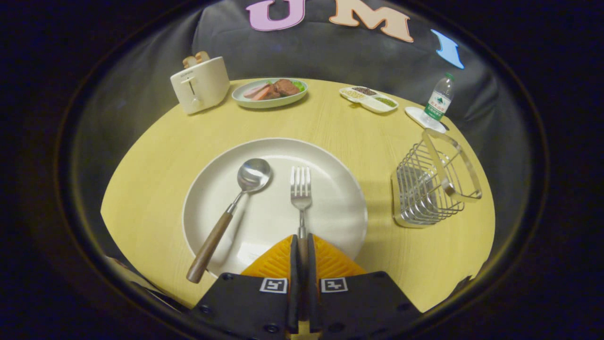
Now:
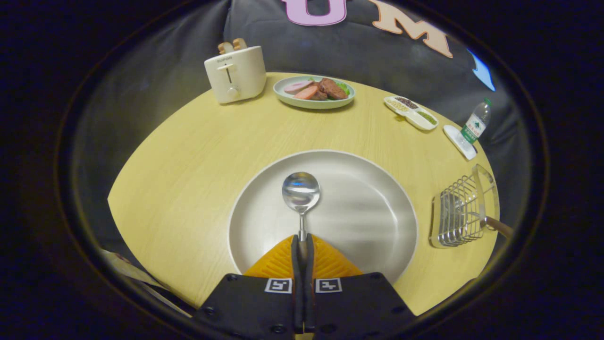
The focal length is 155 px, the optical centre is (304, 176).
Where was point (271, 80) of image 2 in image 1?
[233, 88]
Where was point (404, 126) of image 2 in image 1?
[359, 112]
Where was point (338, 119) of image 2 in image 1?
[291, 113]
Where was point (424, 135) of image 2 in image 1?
[382, 117]
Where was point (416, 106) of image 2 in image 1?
[374, 93]
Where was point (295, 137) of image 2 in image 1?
[248, 134]
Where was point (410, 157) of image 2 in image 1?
[363, 138]
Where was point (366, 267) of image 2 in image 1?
hidden
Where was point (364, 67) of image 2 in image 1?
[321, 64]
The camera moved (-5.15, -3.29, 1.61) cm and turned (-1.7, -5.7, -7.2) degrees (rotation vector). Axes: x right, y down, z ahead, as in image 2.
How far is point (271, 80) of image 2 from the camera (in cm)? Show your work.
Same point in image 1: (233, 88)
Lens distortion: too large to triangulate
Depth by eye ≈ 44.0 cm
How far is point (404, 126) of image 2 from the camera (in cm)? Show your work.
Same point in image 1: (359, 112)
Lens distortion: too large to triangulate
Depth by eye ≈ 29.4 cm
